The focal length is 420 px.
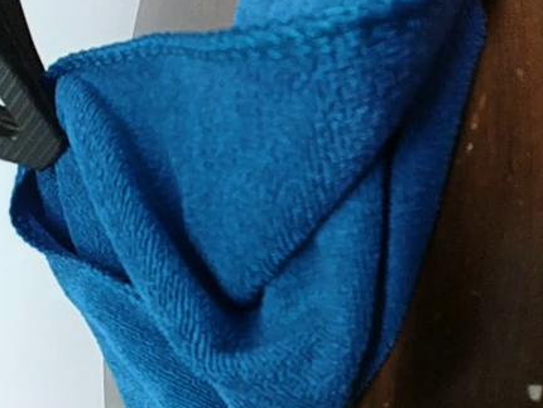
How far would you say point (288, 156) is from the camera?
0.070m

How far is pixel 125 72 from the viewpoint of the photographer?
9.6 centimetres

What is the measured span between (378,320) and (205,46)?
6.0cm

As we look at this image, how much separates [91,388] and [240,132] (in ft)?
1.765

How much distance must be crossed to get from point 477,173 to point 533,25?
29 millimetres

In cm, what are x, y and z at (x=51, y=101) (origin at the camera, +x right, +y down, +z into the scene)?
(-6.6, -3.2, 11.5)

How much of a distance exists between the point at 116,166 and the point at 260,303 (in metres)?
0.046

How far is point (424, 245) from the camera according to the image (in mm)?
77

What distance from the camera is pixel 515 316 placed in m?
0.061

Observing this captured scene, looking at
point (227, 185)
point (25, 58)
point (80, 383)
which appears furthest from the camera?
point (80, 383)

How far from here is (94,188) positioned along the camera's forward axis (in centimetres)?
9.8

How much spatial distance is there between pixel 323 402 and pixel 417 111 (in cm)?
5.5

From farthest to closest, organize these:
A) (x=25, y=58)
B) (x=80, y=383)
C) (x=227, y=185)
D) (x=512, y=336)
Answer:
1. (x=80, y=383)
2. (x=25, y=58)
3. (x=227, y=185)
4. (x=512, y=336)

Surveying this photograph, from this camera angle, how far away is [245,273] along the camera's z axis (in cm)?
8.5

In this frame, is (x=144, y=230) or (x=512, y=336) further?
(x=144, y=230)

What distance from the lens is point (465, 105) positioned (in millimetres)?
74

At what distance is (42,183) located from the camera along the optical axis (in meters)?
0.128

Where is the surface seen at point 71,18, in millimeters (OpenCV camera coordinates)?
(-249, -234, 458)

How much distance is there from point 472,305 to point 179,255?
0.061 meters

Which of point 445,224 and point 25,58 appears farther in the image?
point 25,58

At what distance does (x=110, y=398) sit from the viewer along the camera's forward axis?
0.441 m

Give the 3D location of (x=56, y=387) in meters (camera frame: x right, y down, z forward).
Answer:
(-0.282, 0.232, 0.467)
